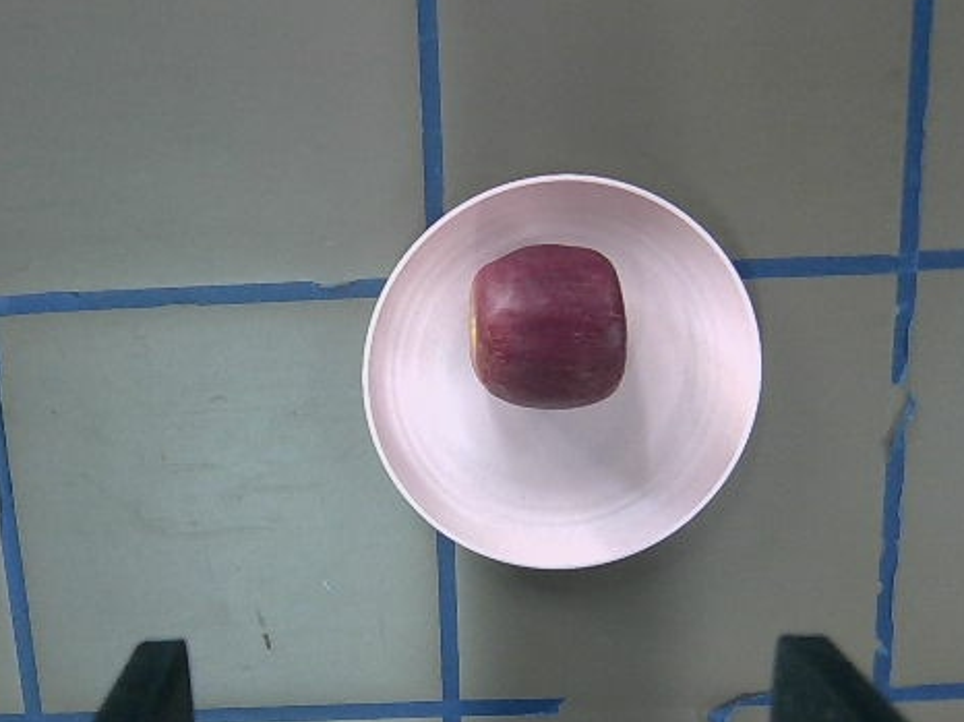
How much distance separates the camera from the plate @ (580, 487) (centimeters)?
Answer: 51.3 centimeters
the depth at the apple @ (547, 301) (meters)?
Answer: 0.421 meters
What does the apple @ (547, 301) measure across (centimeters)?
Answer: 6.8 centimeters
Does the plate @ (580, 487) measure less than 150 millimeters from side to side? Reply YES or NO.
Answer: NO
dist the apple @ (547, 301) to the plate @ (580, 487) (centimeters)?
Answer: 12.9 centimeters
